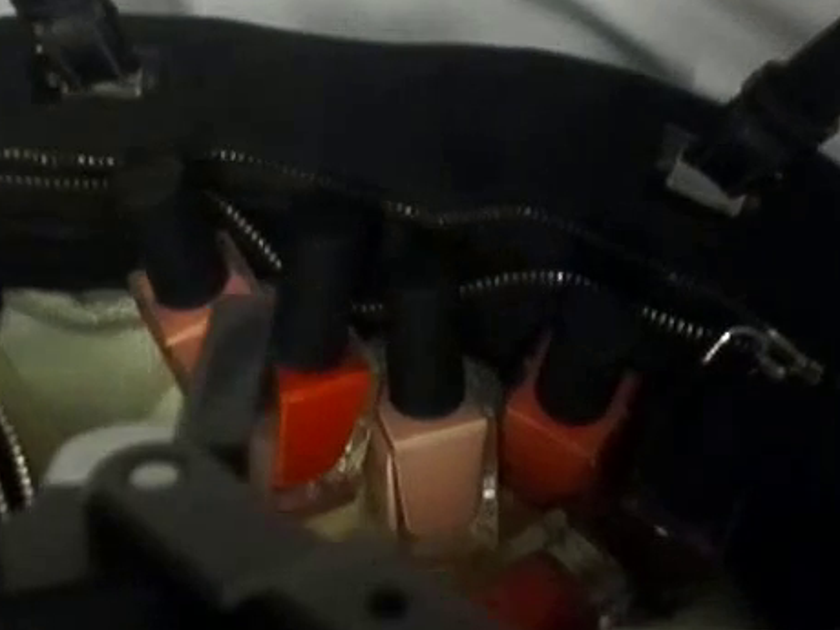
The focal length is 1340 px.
Input: Estimate the nail polish bottle at <565, 415>'s real width, not how big it looks in the image. Measure in centimeters.
Output: 2.4 cm.
Input: What depth does the camera see the nail polish bottle at <565, 415> at (centimeters)?
Output: 30.7 cm.
